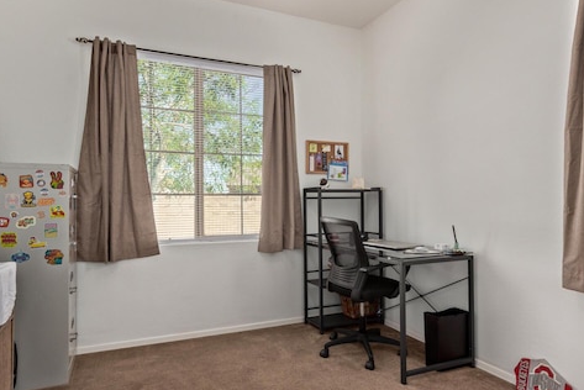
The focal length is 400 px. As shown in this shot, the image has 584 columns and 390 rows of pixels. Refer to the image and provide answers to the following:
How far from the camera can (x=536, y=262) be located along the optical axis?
242 cm

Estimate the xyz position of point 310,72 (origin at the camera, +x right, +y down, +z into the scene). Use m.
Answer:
(0.17, -1.18, 3.90)

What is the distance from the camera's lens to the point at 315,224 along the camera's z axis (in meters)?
3.89

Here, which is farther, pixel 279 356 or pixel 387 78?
pixel 387 78

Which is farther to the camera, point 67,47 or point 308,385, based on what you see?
point 67,47

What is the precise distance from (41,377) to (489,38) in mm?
3594

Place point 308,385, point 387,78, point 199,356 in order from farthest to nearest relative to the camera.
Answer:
point 387,78, point 199,356, point 308,385

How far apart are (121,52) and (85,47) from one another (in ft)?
0.92

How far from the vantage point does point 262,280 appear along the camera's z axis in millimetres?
3626

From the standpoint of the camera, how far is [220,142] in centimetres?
353

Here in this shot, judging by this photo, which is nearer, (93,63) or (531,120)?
(531,120)

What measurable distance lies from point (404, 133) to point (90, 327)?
2991 millimetres

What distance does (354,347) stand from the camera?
3.12 metres

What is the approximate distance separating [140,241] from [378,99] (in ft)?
8.18

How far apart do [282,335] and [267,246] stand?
0.77m

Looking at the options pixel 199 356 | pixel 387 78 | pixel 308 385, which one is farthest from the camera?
pixel 387 78

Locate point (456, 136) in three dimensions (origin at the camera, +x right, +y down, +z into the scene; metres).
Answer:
(1.21, -0.43, 3.01)

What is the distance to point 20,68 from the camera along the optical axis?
9.44ft

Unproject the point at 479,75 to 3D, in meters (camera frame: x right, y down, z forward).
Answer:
(1.29, -0.82, 2.82)

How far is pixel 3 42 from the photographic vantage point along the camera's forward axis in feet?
9.31

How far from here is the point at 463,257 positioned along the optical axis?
2.75 m

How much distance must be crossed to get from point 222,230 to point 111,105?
1350 millimetres

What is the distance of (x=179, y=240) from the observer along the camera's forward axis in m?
3.38
